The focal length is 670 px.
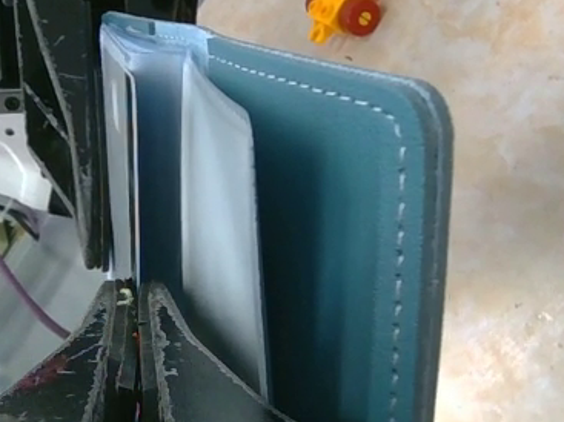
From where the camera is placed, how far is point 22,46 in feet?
0.669

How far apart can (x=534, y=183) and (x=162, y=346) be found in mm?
310

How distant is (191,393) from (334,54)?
1.526 ft

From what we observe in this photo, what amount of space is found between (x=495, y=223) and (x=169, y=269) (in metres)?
0.273

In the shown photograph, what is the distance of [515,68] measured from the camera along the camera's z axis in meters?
0.402

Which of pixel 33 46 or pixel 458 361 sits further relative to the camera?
pixel 458 361

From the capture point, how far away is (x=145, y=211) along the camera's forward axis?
144 mm

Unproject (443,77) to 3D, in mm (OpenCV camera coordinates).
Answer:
(97, -83, 438)

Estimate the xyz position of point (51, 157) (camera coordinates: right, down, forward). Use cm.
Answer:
(-7.9, -1.8, 21.7)

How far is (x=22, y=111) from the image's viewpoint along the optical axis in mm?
241

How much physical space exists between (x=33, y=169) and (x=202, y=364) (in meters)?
0.397

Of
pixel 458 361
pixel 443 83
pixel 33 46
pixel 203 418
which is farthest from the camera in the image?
pixel 443 83

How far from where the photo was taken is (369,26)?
1.620 ft

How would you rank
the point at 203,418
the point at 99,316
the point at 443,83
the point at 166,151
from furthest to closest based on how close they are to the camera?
the point at 443,83 → the point at 166,151 → the point at 99,316 → the point at 203,418

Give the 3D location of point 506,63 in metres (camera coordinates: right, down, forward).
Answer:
(0.125, -0.084, 0.408)

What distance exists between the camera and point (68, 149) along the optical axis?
0.677ft

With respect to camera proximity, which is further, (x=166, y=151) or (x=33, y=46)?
(x=33, y=46)

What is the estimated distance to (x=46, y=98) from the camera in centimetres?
20.5

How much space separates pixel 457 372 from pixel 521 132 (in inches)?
5.22

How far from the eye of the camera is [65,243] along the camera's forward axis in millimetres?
761

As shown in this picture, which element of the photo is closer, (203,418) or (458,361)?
(203,418)

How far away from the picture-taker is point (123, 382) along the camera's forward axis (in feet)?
0.302

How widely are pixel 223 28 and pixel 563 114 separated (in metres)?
0.375
